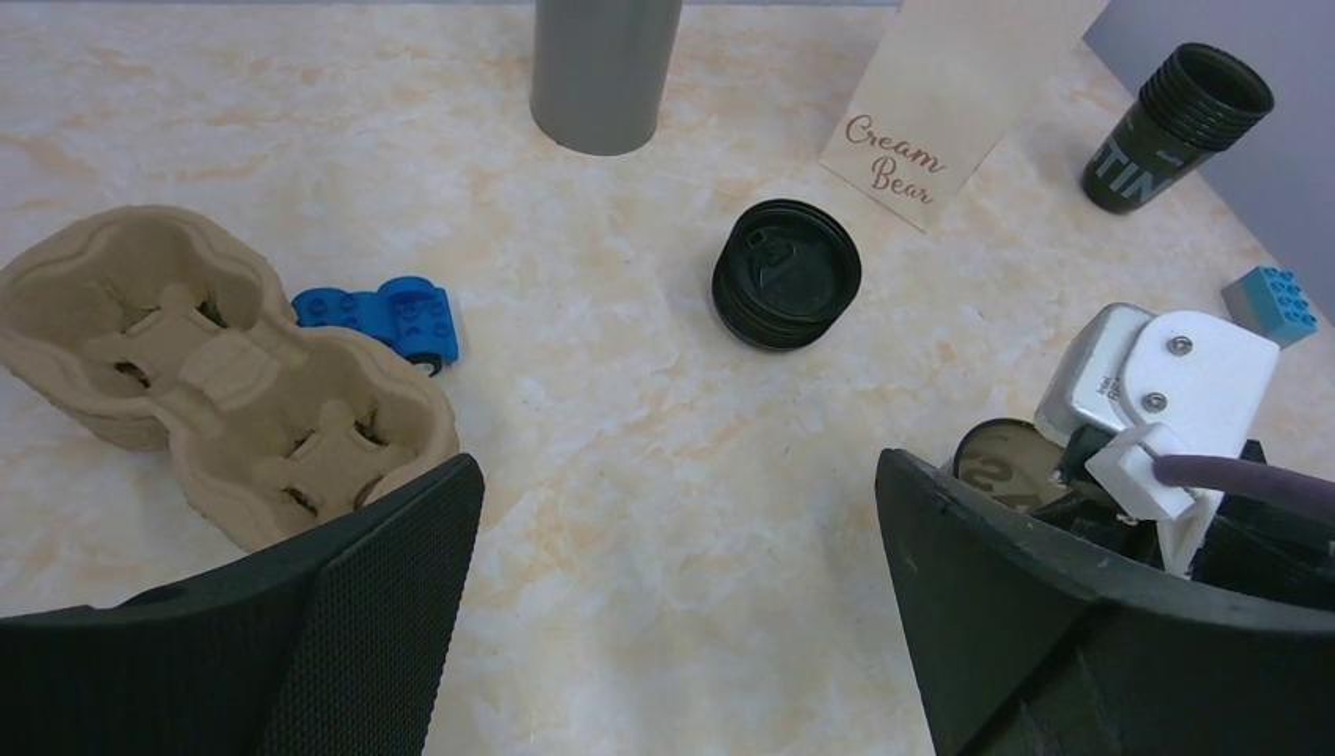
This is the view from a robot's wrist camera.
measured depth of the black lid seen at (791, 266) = 18.1 in
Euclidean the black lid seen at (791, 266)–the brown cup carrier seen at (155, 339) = 14.5 in
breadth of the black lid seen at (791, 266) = 3.6 in
